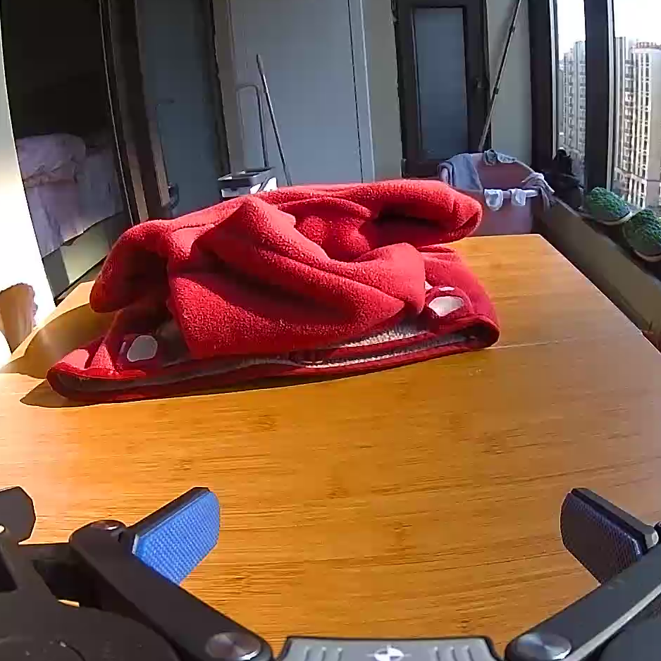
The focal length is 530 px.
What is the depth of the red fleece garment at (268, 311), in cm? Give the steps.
Actual size ≈ 13.6 cm
Endpoints: (255, 194), (276, 381)
Size in pixels = sqrt((276 - 255)^2 + (381 - 194)^2) = 188 px
Depth = focal length * actual size / size in pixels = 530 * 13.6 / 188 = 38.3 cm
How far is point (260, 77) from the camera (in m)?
2.085
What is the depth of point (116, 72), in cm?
128.3
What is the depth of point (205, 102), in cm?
212.5
